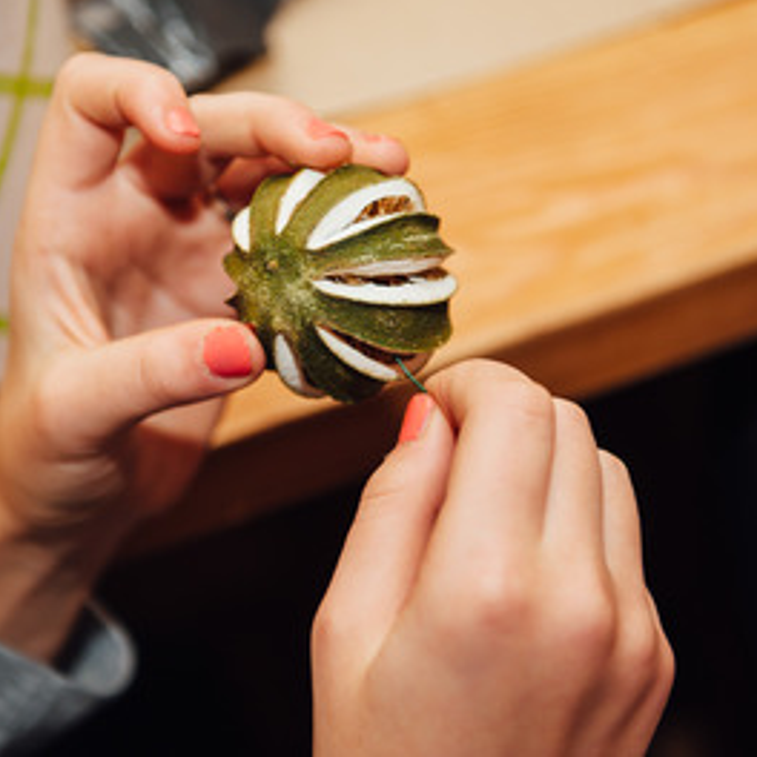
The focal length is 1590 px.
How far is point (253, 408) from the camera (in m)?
0.431
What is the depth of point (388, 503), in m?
0.320
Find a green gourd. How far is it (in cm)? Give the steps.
Location: (342, 279)
Edges: (288, 176), (394, 379)
Size in the image = √((394 − 288)² + (379 − 176)²) = 229 px
Physical size ≈ 4.8 cm
Depth = focal length × physical size ÷ size in the image = 1590 × 4.8 ÷ 229 = 33.3 cm
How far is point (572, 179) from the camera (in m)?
0.474
